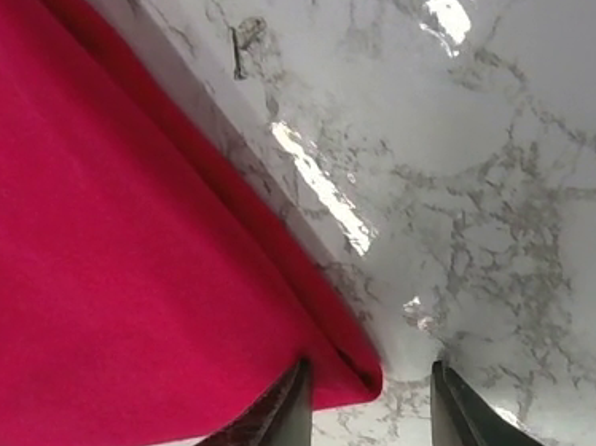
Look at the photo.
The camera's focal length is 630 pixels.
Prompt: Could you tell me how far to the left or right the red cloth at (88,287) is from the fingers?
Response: left by 3.0 inches

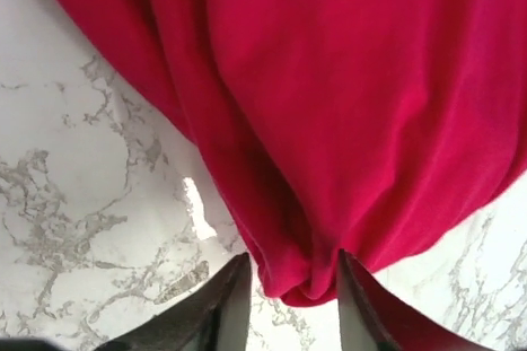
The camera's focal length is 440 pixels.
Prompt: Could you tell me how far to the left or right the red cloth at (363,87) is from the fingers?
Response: right by 0.9 inches

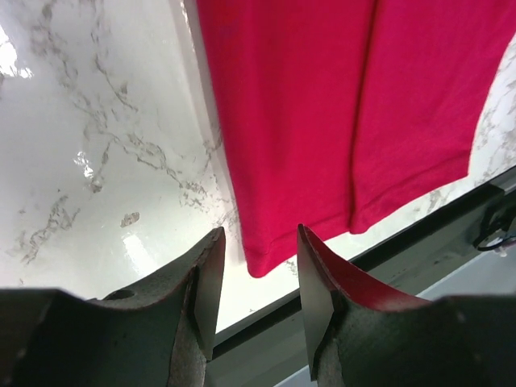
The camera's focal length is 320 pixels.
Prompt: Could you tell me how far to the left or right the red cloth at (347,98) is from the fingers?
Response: right by 2.0 inches

